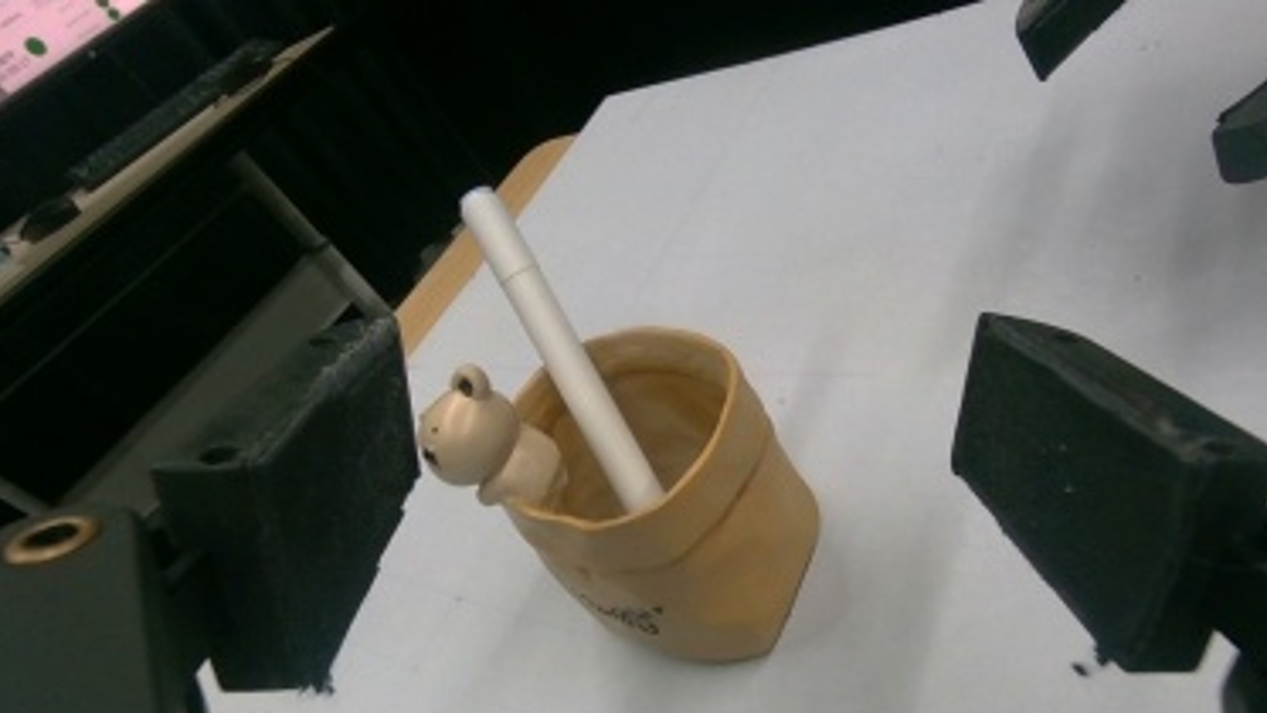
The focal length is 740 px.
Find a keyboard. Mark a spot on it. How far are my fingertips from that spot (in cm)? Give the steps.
Where the fingertips would meet: at (681, 376), depth ≈ 10.8 cm
Keyboard: at (246, 62), depth ≈ 122.0 cm
Ahead = object depth − fingertip depth = 122.0 − 10.8 = 111.2 cm
Right of the fingertips ≈ -67.7 cm
Down from the fingertips ≈ -57.2 cm
Straight-line distance = √(ahead² + right² + down²) = √(111.2² + (-67.7)² + (-57.2)²) = 142.2 cm
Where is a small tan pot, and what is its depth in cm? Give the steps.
Position in the image: (681, 568)
Edges: (551, 572), (775, 437)
Span in pixels = √((775 − 551)² + (572 − 437)²) = 262 px
Physical span ≈ 7.0 cm
Distance from the camera = focal length × physical span ÷ span in pixels = 740 × 7.0 ÷ 262 = 19.8 cm
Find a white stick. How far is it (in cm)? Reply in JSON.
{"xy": [490, 225], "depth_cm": 21.1}
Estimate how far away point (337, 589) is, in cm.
8.3
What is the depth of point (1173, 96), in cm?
29.6
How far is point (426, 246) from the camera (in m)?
2.153
